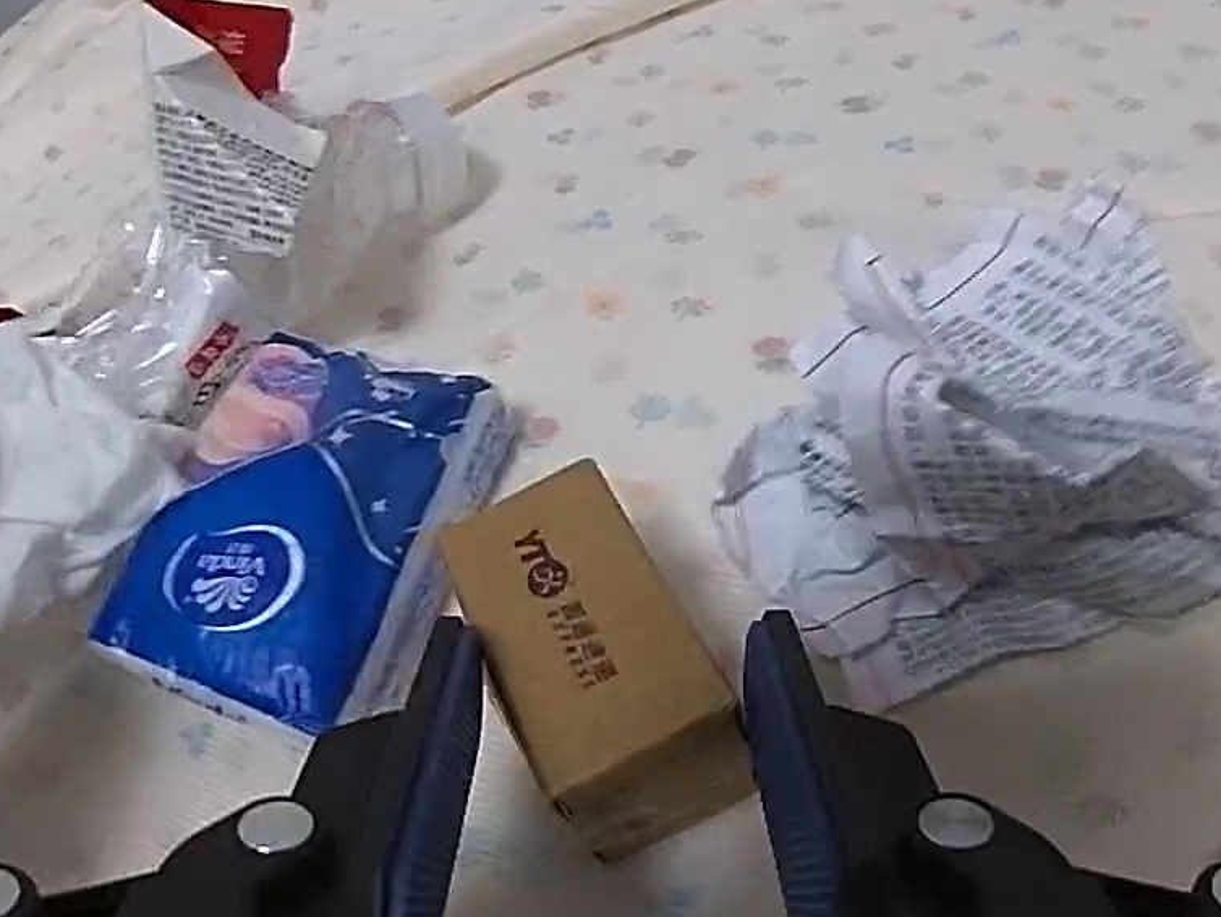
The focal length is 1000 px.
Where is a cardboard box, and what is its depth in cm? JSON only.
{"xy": [609, 694], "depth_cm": 11.9}
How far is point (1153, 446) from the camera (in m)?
0.103
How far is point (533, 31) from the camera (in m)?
0.285
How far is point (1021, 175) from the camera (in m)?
0.207
